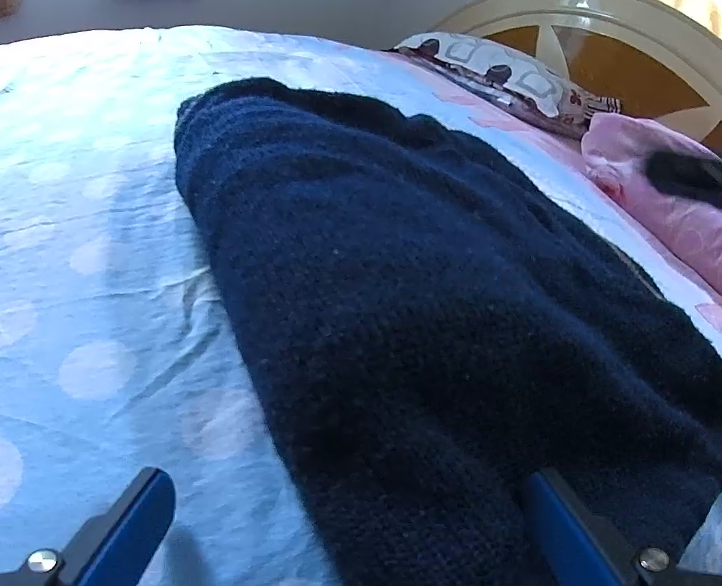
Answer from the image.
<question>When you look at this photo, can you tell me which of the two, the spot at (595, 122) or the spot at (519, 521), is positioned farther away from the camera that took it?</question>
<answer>The spot at (595, 122).</answer>
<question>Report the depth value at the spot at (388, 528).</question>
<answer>9.1 cm.</answer>
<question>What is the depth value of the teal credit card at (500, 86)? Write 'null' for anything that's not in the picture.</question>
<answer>null</answer>
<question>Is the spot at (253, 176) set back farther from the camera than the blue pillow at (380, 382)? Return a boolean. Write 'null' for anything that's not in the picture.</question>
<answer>null</answer>
